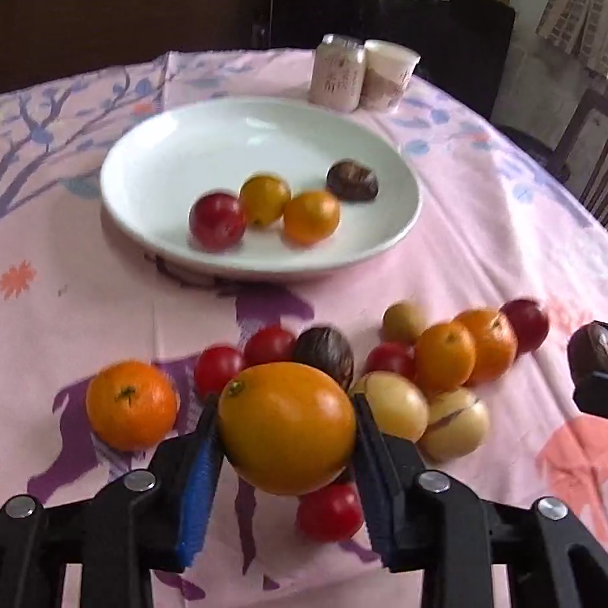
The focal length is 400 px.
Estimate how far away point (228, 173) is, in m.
0.336
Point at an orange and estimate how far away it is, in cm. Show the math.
Location: (285, 417)
Endpoints: (219, 429), (355, 429)
Apparent size = 355 − 219 = 136 px
Actual size ≈ 3.6 cm
Distance = focal length × actual size ÷ apparent size = 400 × 3.6 ÷ 136 = 10.6 cm
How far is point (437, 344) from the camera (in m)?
0.197
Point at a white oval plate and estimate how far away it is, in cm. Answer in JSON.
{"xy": [190, 151], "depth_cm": 35.1}
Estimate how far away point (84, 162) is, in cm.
34.2
